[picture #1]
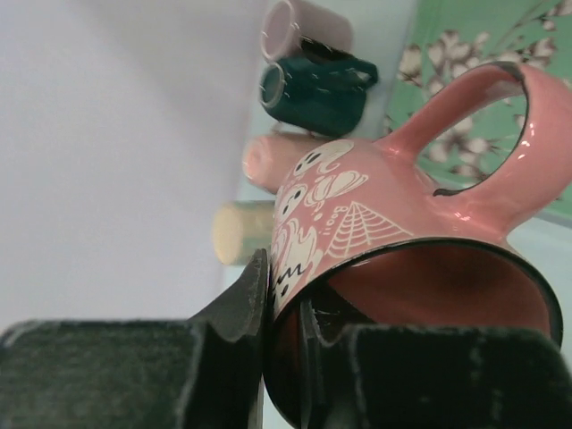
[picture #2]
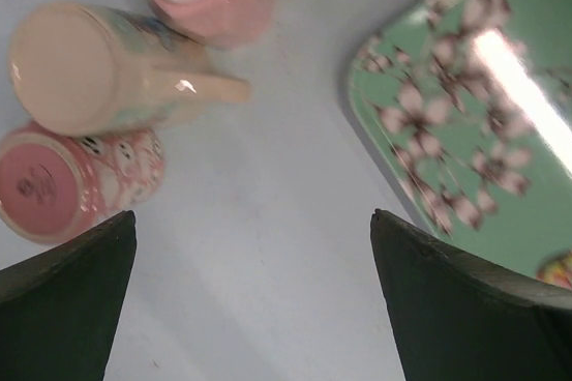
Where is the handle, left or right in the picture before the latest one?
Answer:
right
